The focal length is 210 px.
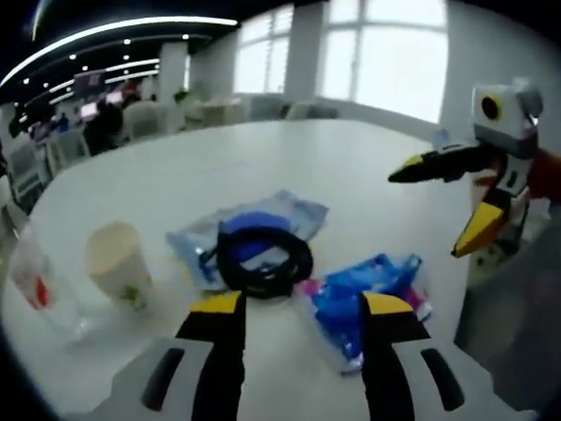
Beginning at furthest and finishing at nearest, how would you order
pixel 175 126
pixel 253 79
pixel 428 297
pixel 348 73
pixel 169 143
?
pixel 253 79 → pixel 175 126 → pixel 348 73 → pixel 169 143 → pixel 428 297

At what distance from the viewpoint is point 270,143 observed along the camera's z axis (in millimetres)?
756

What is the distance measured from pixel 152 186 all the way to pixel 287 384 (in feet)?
1.494

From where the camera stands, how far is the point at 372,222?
1.080 feet

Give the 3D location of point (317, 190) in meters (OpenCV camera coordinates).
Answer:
(0.075, -0.040, 0.419)

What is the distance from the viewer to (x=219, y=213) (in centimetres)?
30.6

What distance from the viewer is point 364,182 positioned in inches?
18.75

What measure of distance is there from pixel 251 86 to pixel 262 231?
159.49 inches

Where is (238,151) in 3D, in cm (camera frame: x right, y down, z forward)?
(-13.4, -18.5, 63.4)

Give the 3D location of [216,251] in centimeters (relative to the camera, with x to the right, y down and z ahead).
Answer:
(-7.3, 4.6, 22.6)

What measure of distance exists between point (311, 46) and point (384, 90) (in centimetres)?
134.3

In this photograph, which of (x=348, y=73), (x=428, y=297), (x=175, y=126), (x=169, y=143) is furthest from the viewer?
(x=175, y=126)

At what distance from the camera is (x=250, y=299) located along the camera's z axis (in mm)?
199

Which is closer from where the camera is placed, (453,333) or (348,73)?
(453,333)

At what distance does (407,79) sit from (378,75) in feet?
1.180

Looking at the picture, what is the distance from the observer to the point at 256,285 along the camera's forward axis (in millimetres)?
200

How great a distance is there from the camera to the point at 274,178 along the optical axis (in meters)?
0.464

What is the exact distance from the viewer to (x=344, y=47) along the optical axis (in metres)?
1.983

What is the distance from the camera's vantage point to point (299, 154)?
25.16 inches

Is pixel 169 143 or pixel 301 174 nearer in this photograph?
pixel 301 174

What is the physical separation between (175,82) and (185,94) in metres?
2.364

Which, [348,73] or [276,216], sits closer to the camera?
[276,216]

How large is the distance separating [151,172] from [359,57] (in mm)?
2640
